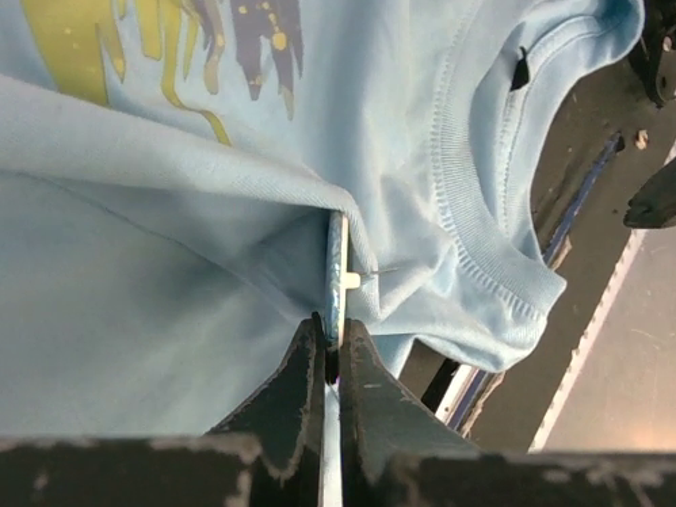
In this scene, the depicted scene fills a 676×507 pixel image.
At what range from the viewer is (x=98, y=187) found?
0.134 metres

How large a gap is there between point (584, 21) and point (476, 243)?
0.125 meters

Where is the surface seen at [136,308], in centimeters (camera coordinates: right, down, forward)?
(-5.0, 1.4, 14.5)

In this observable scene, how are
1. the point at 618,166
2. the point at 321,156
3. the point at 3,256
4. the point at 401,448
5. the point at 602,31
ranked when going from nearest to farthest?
the point at 401,448
the point at 3,256
the point at 321,156
the point at 602,31
the point at 618,166

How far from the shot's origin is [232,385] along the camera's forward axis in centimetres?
16.1

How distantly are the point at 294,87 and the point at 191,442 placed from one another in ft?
0.504

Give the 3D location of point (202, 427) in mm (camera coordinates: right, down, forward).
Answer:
(-36, 47, 157)

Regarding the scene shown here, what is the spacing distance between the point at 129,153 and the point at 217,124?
3.6 centimetres

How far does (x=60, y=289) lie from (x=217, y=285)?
39 mm

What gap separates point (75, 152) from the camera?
0.120 metres

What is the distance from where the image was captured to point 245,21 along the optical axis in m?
0.163

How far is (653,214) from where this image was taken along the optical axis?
13.2 cm

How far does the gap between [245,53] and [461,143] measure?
89mm

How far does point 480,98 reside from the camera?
8.83 inches

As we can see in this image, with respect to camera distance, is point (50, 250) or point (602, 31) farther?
point (602, 31)

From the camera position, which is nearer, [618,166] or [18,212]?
[18,212]

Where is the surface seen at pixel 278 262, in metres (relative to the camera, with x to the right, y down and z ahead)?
(-0.016, 0.002, 0.156)

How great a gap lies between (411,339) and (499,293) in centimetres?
4.2

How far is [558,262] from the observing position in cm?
27.6

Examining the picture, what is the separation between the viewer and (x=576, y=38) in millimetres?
261

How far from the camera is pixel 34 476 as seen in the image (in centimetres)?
3.2

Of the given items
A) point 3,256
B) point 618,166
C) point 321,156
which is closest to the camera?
point 3,256

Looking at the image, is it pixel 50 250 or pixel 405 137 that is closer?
pixel 50 250
